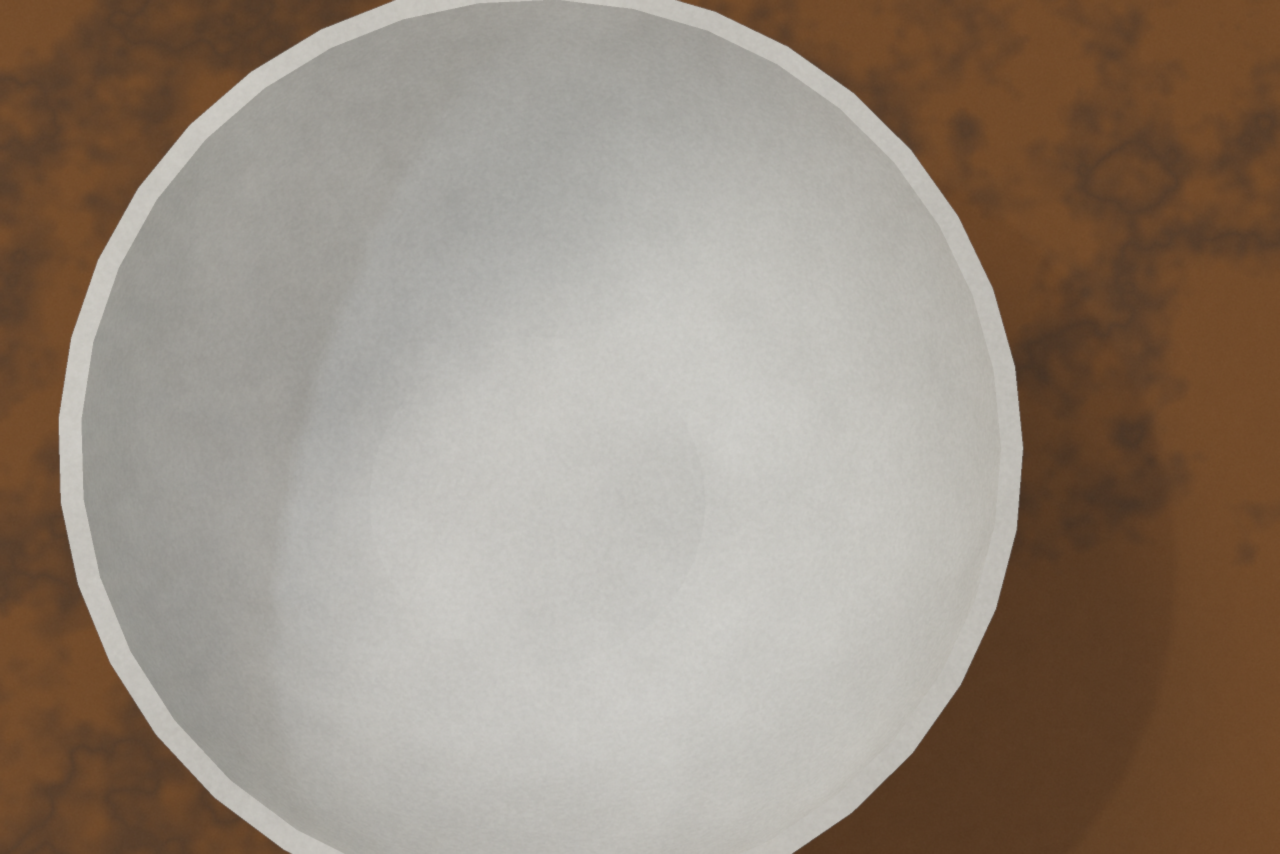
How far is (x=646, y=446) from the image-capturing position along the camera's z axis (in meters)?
0.432

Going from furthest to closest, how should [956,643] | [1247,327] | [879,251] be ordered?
[1247,327] > [879,251] > [956,643]

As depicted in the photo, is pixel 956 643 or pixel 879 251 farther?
pixel 879 251

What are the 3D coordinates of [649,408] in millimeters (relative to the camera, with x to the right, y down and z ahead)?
(1, -3, 434)

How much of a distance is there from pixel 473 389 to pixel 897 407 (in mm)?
66

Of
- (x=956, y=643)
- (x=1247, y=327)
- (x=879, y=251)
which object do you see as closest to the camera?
(x=956, y=643)

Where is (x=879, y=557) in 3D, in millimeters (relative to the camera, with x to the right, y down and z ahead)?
(35, 19, 414)

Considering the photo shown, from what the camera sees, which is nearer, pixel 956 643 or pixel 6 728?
pixel 956 643

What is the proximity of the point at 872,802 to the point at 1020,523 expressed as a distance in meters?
0.049

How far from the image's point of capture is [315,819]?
1.263ft

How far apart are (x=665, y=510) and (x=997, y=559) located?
6.5cm

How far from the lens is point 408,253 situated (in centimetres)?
43.0

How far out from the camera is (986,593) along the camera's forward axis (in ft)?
1.255

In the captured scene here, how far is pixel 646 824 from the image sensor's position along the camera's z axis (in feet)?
1.315

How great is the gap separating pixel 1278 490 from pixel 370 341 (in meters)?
0.143

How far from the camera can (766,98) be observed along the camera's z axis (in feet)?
1.334

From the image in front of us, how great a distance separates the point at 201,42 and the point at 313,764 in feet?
0.394

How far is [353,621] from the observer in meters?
0.423

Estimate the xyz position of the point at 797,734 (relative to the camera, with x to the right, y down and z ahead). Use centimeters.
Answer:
(2.3, 4.4, 40.5)

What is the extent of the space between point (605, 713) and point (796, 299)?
68 mm

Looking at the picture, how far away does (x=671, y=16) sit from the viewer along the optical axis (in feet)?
1.305

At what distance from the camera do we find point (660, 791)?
40.8cm

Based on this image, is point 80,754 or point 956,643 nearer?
point 956,643
